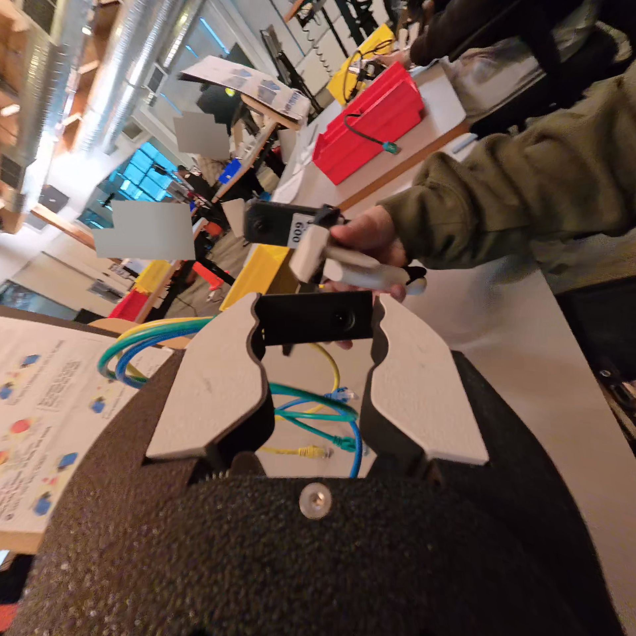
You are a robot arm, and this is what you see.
From the camera's point of view, which is nearer: the surface at (146,298) or the surface at (63,464)?
[a] the surface at (146,298) [b] the surface at (63,464)
-> [b]
The surface at (63,464) and the surface at (554,12): distance?
[a] 87in [b] 55in
-> [b]
Guess how far the surface at (262,482) is from the lens.
[a] 2in [b] 4in
-> [a]
Can you tell how far the surface at (554,12) is from the camera?
[a] 18in [b] 9in [c] 13in [d] 26in
-> [d]
Quick one: depth of the surface at (582,462)?
[a] 8in [b] 4in
-> [a]
please estimate depth for the surface at (7,163)
[a] 46in [b] 150in [c] 83in
-> [b]
Checking: how far is the surface at (262,482) from the surface at (7,163)?
[a] 152in [b] 246in
-> [b]
